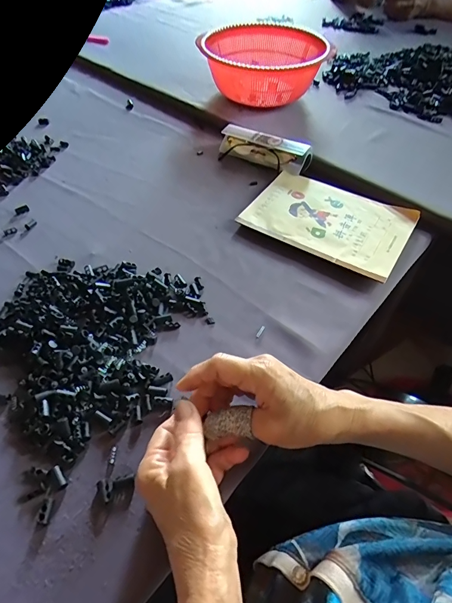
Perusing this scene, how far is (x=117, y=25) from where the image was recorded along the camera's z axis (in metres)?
1.09

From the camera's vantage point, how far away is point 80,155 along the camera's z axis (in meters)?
0.64

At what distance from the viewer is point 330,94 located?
0.76 m

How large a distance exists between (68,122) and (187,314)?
1.763ft

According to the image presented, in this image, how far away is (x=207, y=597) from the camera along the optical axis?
0.690 ft

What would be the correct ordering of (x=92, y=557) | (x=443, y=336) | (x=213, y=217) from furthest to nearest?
(x=443, y=336), (x=213, y=217), (x=92, y=557)

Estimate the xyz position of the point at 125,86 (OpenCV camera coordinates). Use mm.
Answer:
(-219, -469, 804)

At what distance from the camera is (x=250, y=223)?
50.3 cm

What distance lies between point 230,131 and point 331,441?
527 mm

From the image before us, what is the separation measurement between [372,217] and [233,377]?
348 millimetres

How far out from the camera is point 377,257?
46.2 cm

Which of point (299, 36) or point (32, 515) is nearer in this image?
point (32, 515)

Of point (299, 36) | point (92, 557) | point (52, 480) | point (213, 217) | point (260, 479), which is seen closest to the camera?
point (92, 557)

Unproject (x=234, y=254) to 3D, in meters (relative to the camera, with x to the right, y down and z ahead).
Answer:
(0.011, -0.062, 0.482)

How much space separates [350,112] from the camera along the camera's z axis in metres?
0.72

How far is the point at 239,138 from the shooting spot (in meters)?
0.61

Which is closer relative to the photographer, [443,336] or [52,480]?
[52,480]

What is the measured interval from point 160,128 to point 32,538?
2.140ft

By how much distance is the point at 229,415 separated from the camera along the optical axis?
11.66 inches

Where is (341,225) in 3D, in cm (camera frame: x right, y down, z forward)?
(15.6, -10.2, 49.7)

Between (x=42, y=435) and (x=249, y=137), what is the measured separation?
1.693 feet

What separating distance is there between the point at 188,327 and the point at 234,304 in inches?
2.41

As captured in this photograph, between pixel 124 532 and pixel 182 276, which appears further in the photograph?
pixel 182 276
